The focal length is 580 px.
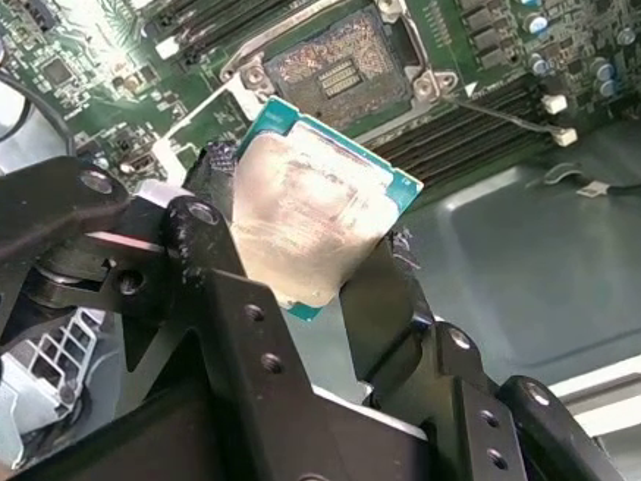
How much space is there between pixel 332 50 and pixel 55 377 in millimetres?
228

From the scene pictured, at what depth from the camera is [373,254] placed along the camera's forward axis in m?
0.153

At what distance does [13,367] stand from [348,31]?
237mm

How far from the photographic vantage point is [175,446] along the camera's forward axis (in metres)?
0.066

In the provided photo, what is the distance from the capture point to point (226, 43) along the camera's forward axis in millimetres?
279

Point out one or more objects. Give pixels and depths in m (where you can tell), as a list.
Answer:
- cpu (311, 207): 0.145 m
- thin wire lever (512, 119)

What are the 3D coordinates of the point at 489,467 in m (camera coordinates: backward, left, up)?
(-0.084, -0.024, -0.032)

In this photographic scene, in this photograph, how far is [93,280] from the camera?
0.101 meters

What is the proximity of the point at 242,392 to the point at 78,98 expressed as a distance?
0.263 meters

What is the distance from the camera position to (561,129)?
0.998 ft

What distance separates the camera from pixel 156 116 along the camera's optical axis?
0.977ft

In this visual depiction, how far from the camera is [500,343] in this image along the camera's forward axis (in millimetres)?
248

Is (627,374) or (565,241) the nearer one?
(627,374)

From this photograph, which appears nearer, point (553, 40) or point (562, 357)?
point (562, 357)

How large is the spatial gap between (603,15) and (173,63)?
20.5cm

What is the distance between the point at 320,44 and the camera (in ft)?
0.924

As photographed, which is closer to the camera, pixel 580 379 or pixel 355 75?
pixel 580 379

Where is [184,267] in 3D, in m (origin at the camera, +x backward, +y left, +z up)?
(-0.096, 0.023, -0.005)
